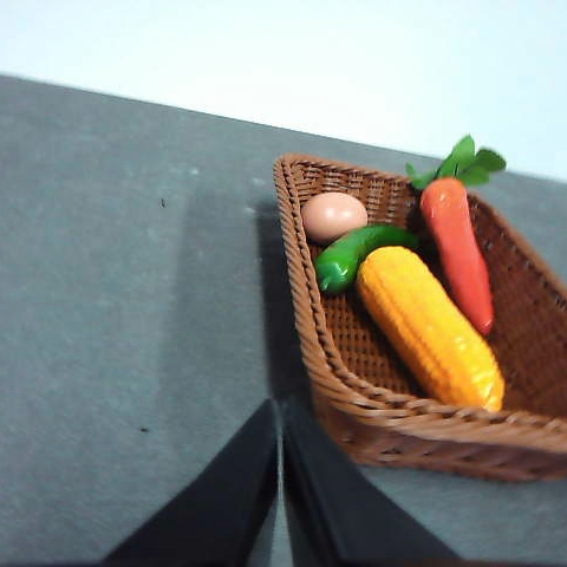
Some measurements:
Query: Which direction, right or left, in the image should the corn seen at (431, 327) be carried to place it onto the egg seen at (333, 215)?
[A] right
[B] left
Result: B
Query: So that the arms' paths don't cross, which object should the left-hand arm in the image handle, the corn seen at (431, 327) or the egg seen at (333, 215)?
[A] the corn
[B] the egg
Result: B
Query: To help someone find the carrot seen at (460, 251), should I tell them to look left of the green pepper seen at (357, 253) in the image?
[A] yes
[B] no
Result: B
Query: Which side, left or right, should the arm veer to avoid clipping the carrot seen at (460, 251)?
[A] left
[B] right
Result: A
